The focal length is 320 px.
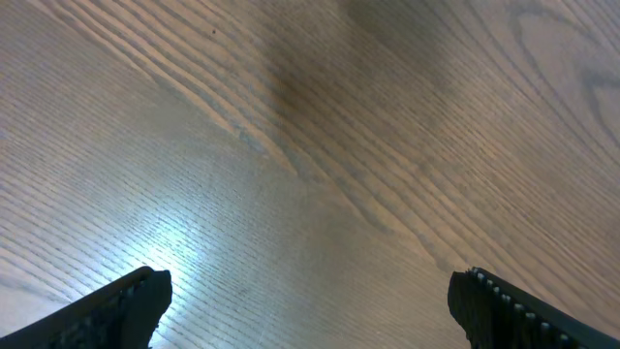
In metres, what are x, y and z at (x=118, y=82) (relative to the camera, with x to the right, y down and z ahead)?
(-0.153, -0.072, 0.246)

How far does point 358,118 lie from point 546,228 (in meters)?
0.234

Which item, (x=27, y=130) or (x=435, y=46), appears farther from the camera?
(x=435, y=46)

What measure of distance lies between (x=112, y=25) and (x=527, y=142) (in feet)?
1.278

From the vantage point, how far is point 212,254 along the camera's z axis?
0.267 m

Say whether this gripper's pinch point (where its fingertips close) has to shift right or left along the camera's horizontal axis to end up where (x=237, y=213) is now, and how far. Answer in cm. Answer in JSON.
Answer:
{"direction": "left", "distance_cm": 6.2}

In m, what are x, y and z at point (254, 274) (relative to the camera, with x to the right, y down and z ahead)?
(-0.051, 0.087, 0.274)

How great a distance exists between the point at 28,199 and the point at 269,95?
204mm

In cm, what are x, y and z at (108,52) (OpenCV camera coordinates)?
(-16.0, -9.5, 24.3)

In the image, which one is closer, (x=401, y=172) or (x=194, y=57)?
(x=194, y=57)

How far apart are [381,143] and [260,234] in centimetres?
13.5

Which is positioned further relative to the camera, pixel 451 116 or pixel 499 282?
pixel 451 116

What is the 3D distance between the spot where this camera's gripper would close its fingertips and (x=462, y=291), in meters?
0.048

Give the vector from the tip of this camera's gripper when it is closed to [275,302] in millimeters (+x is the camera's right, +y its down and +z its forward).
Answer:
(-32, 80, 184)

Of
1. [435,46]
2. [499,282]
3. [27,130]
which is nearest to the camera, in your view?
[499,282]

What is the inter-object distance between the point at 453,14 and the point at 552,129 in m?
0.157

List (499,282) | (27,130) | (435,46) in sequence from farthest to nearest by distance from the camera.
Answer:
1. (435,46)
2. (27,130)
3. (499,282)

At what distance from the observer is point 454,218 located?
0.306m

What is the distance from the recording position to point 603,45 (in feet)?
1.066

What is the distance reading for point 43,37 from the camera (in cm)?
23.5

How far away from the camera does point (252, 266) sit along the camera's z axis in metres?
0.273

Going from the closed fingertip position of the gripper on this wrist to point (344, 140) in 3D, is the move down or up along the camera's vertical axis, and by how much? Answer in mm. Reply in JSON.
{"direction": "up", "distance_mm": 65}

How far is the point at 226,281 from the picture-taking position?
0.887 ft

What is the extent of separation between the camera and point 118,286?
0.260ft

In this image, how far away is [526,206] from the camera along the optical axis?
1.049ft

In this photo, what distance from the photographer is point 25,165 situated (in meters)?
0.238

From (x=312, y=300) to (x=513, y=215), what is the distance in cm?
22.0
